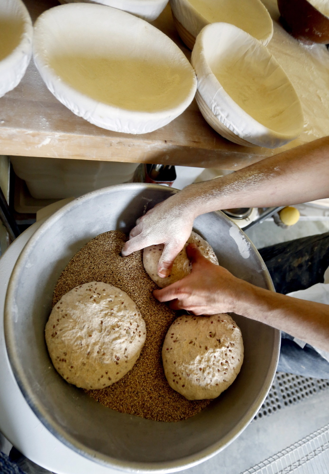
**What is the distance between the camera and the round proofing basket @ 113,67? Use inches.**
around 23 in

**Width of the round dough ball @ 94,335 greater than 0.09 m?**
yes

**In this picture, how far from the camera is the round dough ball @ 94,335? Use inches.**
around 21 in

